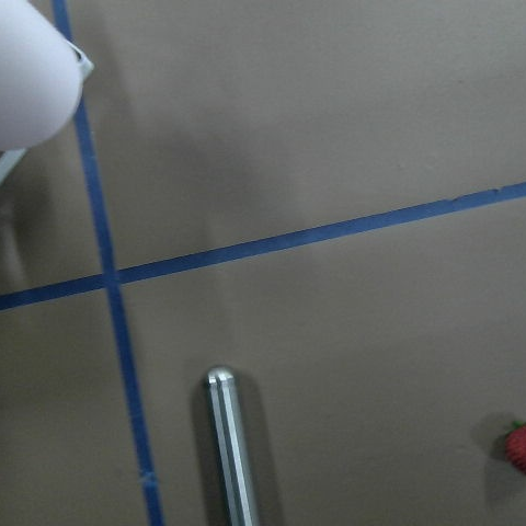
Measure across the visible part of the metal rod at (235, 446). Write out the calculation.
Actual size: about 1.7 cm
Opposite edges: (219, 449), (245, 445)
Size in pixels = sqrt((245 - 219)^2 + (449 - 445)^2) = 26 px
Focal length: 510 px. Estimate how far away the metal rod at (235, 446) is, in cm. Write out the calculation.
Depth = focal length * actual size / size in pixels = 510 * 1.7 / 26 = 33.3 cm
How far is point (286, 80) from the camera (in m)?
0.347
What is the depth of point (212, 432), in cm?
33.7
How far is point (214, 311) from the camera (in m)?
0.341
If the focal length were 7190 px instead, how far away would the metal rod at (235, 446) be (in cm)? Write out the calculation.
Depth = focal length * actual size / size in pixels = 7190 * 1.7 / 26 = 470.1 cm
